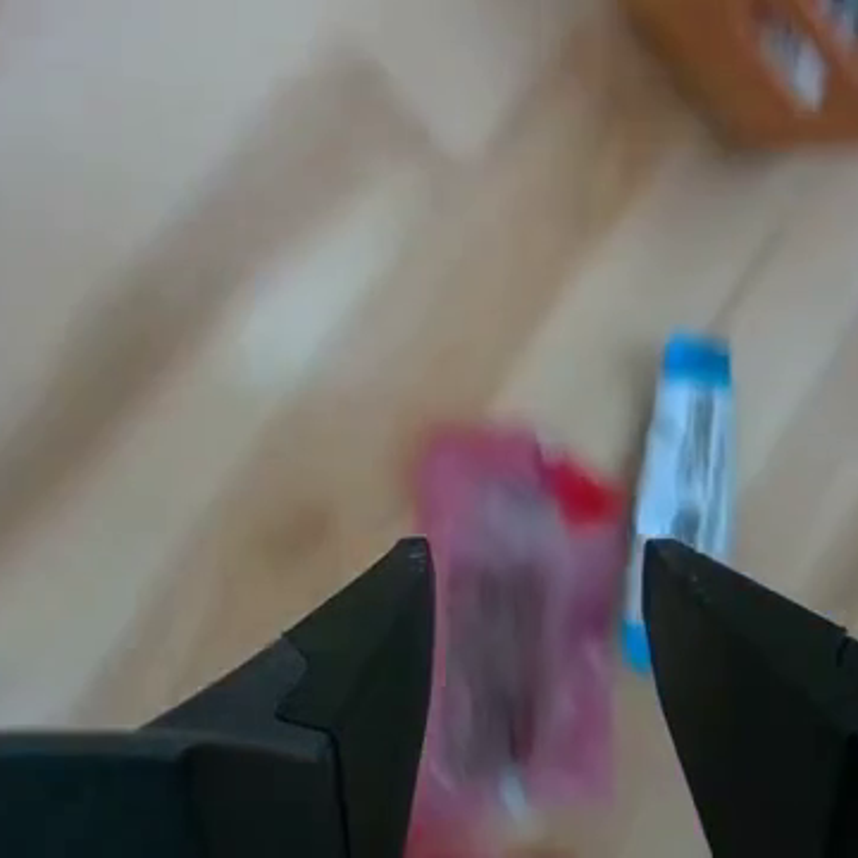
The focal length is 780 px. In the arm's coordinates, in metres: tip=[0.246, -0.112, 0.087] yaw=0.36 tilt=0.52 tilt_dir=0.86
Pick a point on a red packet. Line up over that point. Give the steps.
Red packet: at (508, 632)
Spot straight below the gripper: (347, 478)
Offset right in the picture ~ 0.044 m
Offset up in the picture ~ -0.045 m
Picture right, in the arm's axes = (cos(yaw), sin(yaw)) = (cos(0.36), sin(0.36)) = (0.936, 0.352)
Picture up, in the arm's axes = (-sin(yaw), cos(yaw)) = (-0.352, 0.936)
Move = offset right * picture right + offset up * picture up = 0.044 * (0.936, 0.352) + (-0.045) * (-0.352, 0.936) = (0.057, -0.027) m
Goal = tip + move = (0.246, -0.112) + (0.057, -0.027) = (0.303, -0.139) m
Length of the move = sqrt(0.057**2 + (-0.027)**2) = 0.063 m
Lined up before the move (within 0.02 m)? 0.063 >= 0.02, so no
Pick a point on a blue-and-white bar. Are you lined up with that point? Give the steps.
Blue-and-white bar: at (680, 477)
Spot straight below the gripper: (347, 478)
Offset right in the picture ~ 0.091 m
Offset up in the picture ~ -0.004 m
Picture right, in the arm's axes = (cos(yaw), sin(yaw)) = (cos(0.36), sin(0.36)) = (0.936, 0.352)
Picture up, in the arm's axes = (-sin(yaw), cos(yaw)) = (-0.352, 0.936)
Move = offset right * picture right + offset up * picture up = 0.091 * (0.936, 0.352) + (-0.004) * (-0.352, 0.936) = (0.087, 0.028) m
Goal = tip + move = (0.246, -0.112) + (0.087, 0.028) = (0.333, -0.084) m
Length of the move = sqrt(0.087**2 + 0.028**2) = 0.091 m
Lined up (within 0.02 m)? 0.091 >= 0.02, so no
